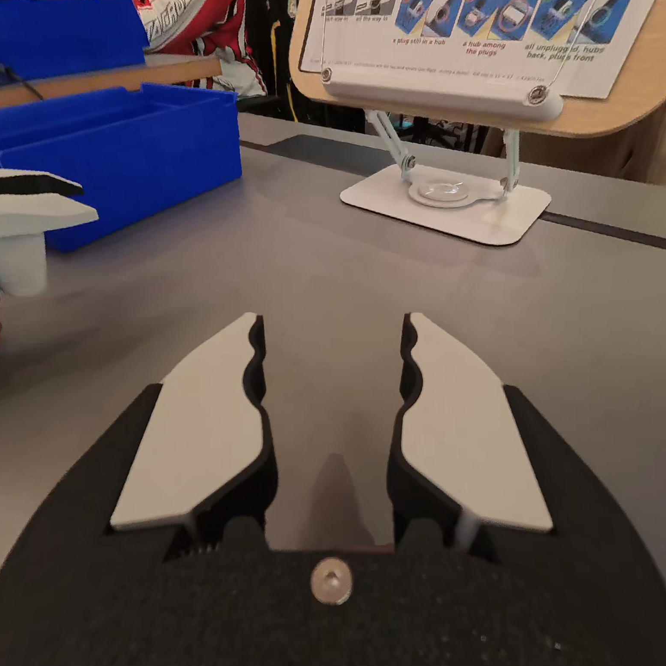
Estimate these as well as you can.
Say the depth of the spot at pixel (376, 258). Give it in mm.
=> 348
I'm trying to figure out if the spot at pixel (540, 340) or the spot at pixel (649, 628) is closer to the camera. Which?
=> spot at pixel (649, 628)
From where this photo was taken, how far away is the spot at pixel (91, 225), in mm?
=> 383
Is the spot at pixel (481, 468) more remote from the camera than the spot at pixel (19, 460)? Answer yes or no.
=> no
How far away does the spot at pixel (289, 473) sit from the point where this was shot, in mm?
=> 188
What's the distance between the spot at pixel (540, 340) and the spot at pixel (19, 460), in mm?
=> 346
